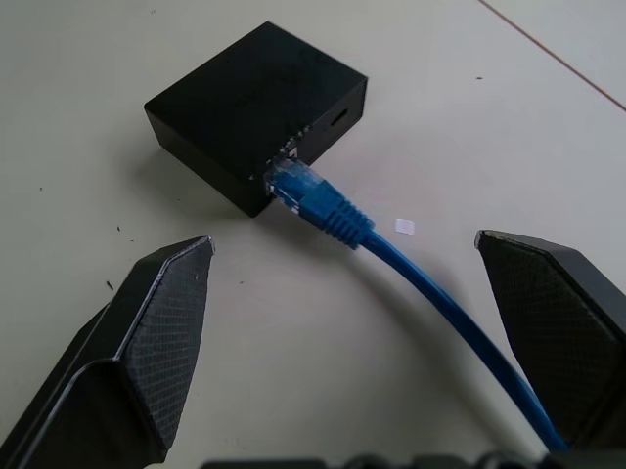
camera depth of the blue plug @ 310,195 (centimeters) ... 11
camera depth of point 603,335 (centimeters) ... 6
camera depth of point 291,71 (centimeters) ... 13
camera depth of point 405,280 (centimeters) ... 11
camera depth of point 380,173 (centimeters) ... 13
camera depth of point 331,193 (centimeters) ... 11
